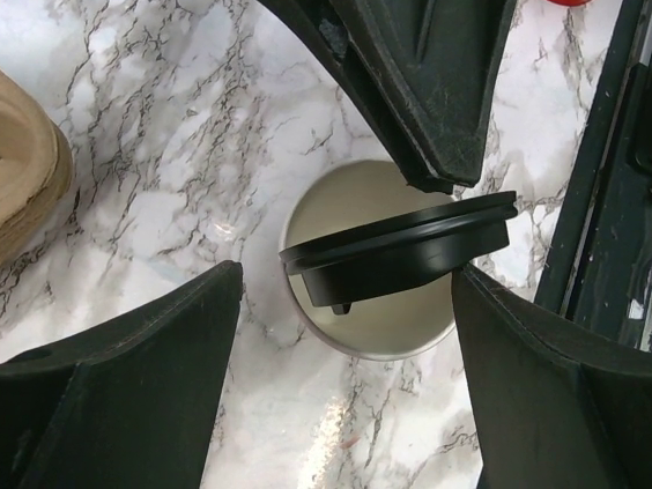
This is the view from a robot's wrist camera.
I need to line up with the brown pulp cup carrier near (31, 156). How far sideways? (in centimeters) 14.3 centimeters to the left
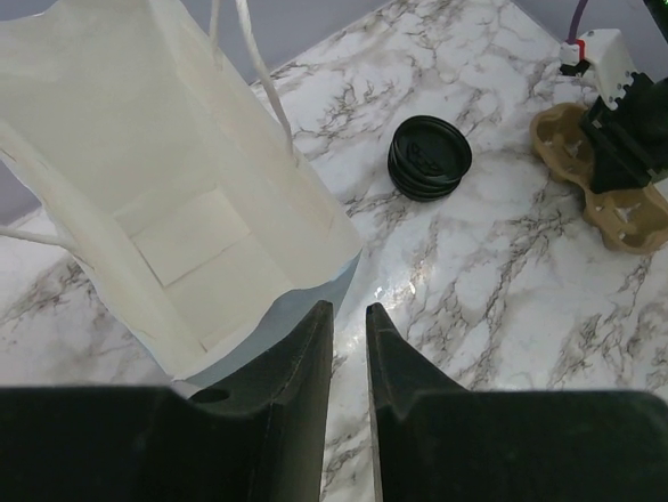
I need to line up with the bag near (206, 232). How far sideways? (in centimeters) 16.9 centimeters to the left
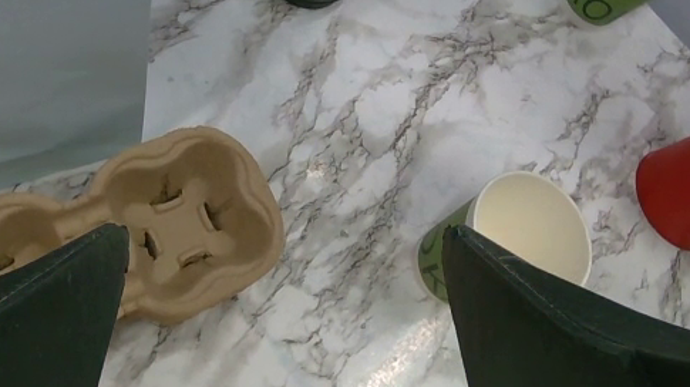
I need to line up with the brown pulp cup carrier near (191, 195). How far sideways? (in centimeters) 7.2 centimeters to the left
